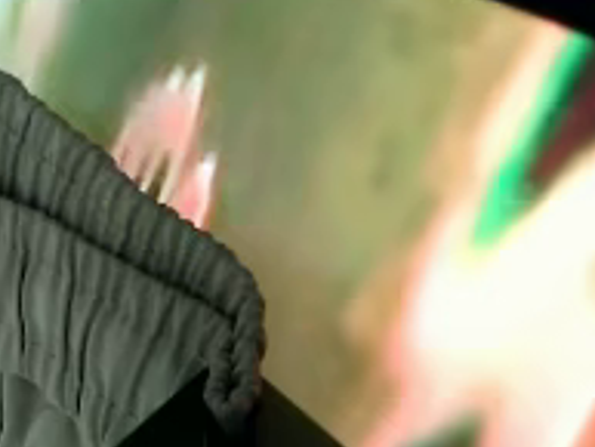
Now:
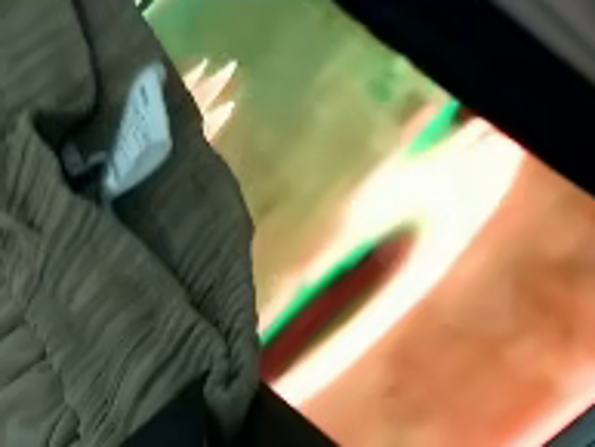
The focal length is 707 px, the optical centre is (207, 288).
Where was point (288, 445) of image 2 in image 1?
on the gripper
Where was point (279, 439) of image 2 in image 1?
on the gripper
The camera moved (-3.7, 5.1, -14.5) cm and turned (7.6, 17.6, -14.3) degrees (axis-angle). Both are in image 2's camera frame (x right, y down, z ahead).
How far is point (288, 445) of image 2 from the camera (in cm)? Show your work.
In image 1: it moves with the camera, so can't triangulate
Depth by eye ≈ 14.7 cm
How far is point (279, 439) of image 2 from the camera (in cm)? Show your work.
In image 1: it moves with the camera, so can't triangulate
Depth by eye ≈ 15.1 cm
